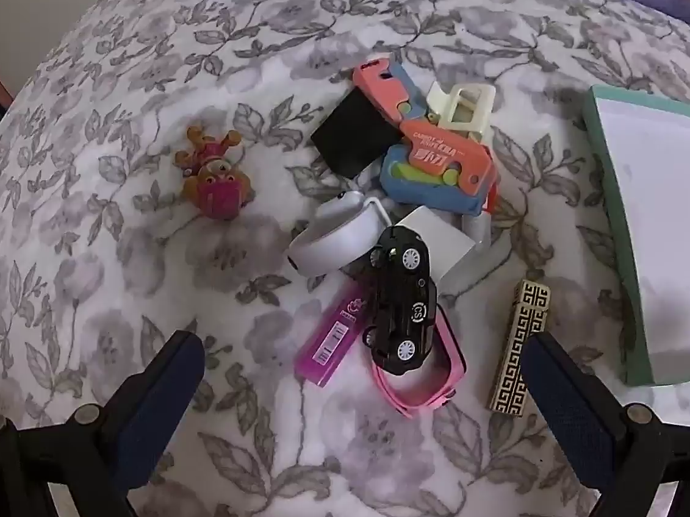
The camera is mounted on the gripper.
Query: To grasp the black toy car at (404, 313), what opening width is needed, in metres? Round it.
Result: around 0.03 m
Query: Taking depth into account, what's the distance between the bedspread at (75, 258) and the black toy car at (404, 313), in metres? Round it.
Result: around 0.29 m
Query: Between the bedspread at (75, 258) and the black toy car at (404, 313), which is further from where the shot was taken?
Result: the bedspread
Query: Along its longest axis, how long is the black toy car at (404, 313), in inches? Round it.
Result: around 3 in
